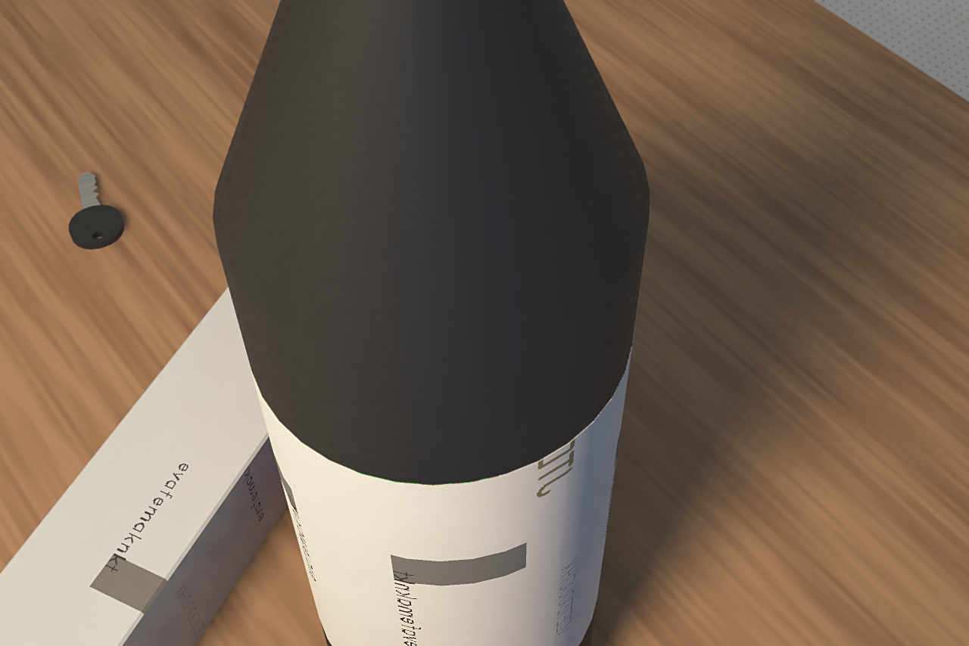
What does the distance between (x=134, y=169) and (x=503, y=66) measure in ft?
1.122

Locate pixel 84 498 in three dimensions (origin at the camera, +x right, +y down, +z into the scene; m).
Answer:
(-0.112, 0.049, 0.341)

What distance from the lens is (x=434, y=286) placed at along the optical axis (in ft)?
0.598

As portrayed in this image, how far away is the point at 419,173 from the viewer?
17.4 centimetres

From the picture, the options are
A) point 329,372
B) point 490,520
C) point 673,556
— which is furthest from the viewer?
point 673,556

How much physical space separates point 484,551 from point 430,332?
6.9cm

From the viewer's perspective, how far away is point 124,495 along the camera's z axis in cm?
34.2

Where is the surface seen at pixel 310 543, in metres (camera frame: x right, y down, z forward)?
(-0.038, 0.048, 0.264)

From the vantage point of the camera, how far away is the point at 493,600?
0.844 ft

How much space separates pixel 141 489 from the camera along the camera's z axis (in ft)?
1.125

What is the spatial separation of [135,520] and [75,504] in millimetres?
19

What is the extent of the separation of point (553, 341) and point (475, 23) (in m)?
0.053

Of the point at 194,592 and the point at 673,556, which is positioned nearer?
the point at 194,592

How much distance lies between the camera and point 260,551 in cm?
37.6

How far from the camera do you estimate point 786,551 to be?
37.4cm

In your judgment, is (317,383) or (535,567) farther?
(535,567)

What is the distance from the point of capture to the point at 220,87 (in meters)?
0.510

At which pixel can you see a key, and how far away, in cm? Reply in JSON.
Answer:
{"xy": [94, 218], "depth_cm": 46.0}
